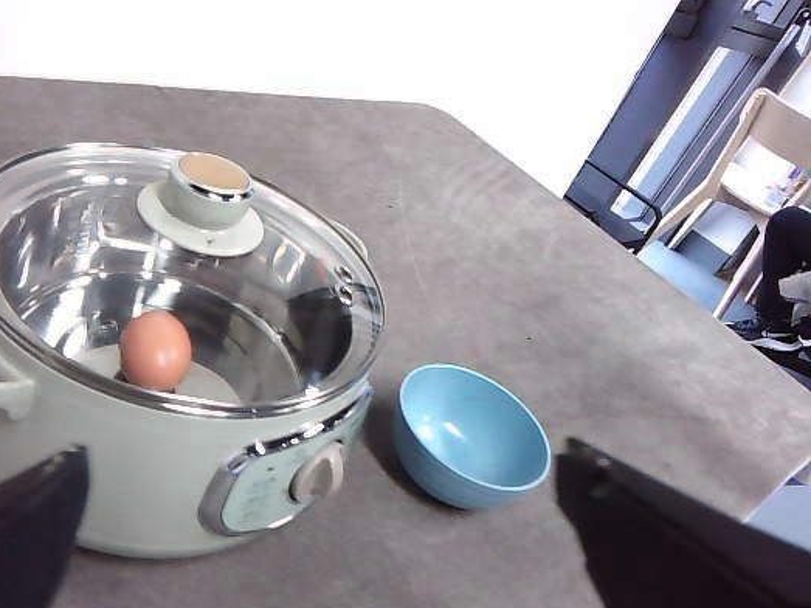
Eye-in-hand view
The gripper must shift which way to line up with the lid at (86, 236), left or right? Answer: left
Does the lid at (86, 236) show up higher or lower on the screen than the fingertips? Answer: higher
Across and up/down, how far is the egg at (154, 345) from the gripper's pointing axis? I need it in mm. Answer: left 102 millimetres / down 87 millimetres
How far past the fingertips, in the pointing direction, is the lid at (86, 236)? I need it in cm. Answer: 32.0 centimetres
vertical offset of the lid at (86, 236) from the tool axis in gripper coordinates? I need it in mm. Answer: down 33 millimetres
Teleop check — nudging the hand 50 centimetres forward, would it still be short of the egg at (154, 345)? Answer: no
